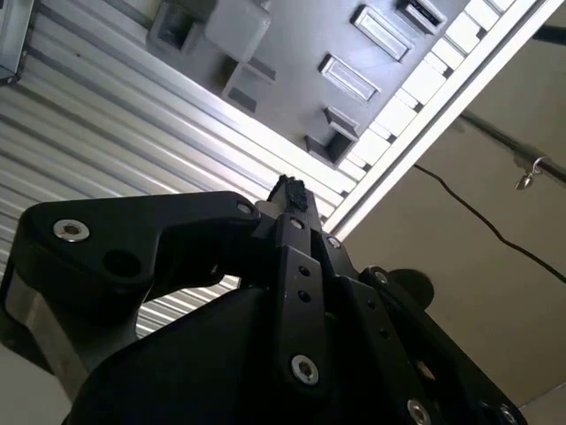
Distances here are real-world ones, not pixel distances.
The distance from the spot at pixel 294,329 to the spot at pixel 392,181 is 13.7 inches.
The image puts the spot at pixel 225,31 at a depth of 7.1 inches.
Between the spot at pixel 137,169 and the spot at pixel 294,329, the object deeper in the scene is the spot at pixel 137,169.
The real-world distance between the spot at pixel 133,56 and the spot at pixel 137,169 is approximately 4.5 inches.
